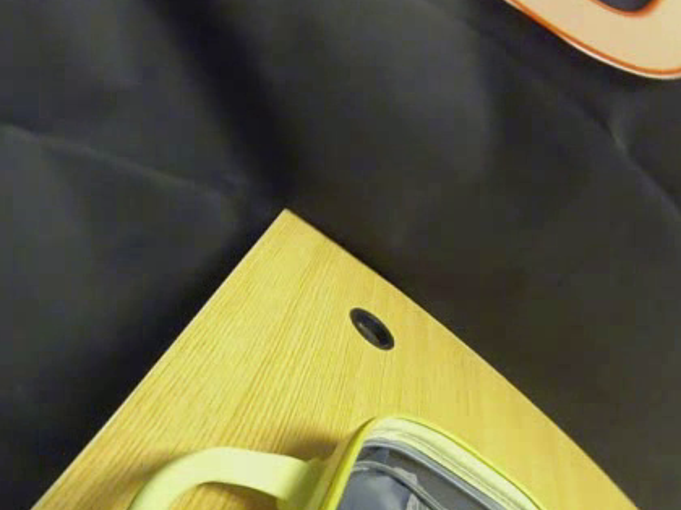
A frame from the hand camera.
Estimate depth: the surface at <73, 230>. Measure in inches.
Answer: About 21.4in.
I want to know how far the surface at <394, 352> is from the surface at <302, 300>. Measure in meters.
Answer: Somewhere around 0.118m.
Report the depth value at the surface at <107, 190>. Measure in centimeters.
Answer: It's 54.8cm away.
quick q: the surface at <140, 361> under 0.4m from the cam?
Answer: No
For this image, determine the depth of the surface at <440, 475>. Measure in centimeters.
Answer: Looks like 30.4cm.
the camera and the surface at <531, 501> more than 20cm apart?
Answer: Yes
